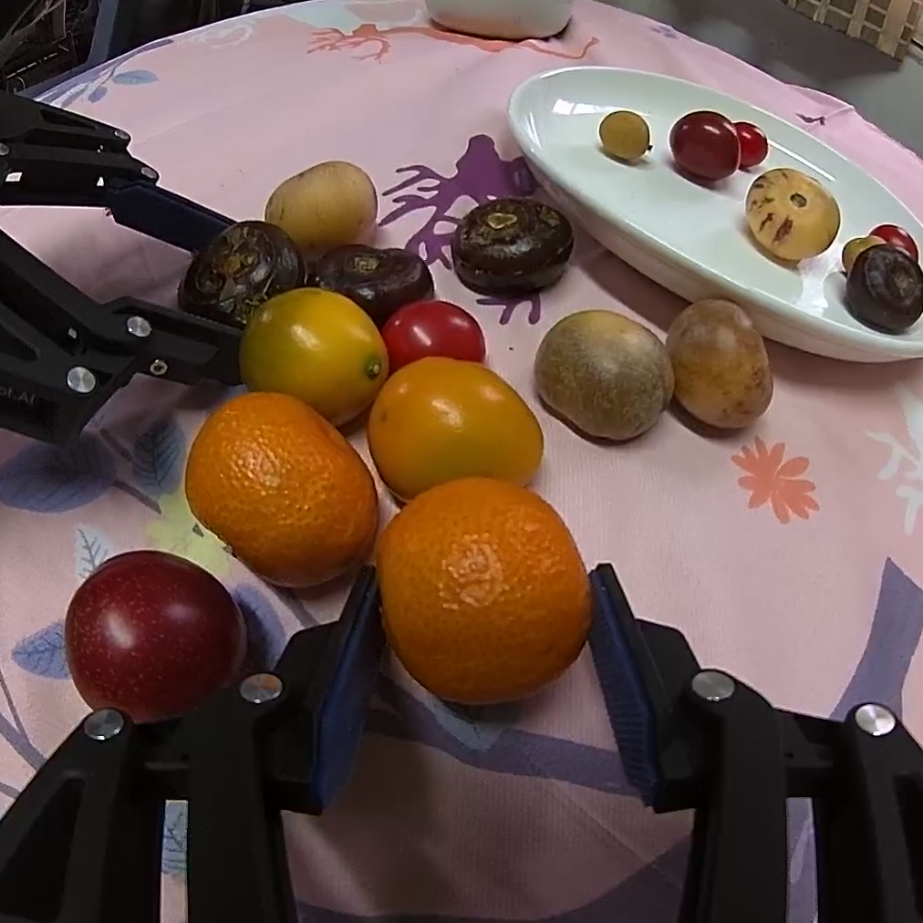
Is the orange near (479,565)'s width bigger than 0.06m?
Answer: no
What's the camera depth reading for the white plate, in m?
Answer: 0.232m
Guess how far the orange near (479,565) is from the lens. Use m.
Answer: 0.100m
